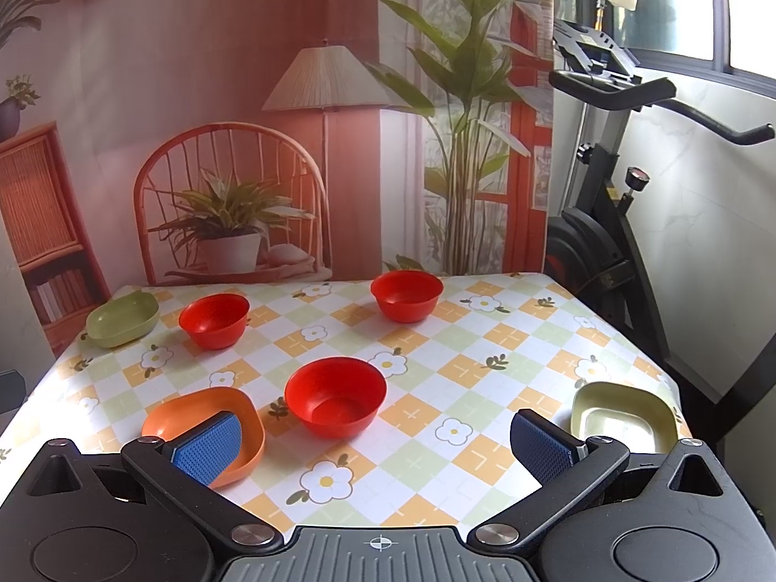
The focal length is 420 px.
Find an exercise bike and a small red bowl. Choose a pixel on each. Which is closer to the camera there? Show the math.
Exercise bike: at (594, 255), depth ≈ 87.2 cm
Small red bowl: at (338, 395), depth ≈ 51.8 cm
Compare the depths: 51.8 < 87.2
Answer: small red bowl
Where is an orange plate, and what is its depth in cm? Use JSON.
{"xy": [177, 415], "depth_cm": 47.0}
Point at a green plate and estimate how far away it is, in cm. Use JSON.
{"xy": [128, 317], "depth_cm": 69.1}
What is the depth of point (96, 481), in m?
0.063
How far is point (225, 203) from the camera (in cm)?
78.7
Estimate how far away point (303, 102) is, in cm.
69.7
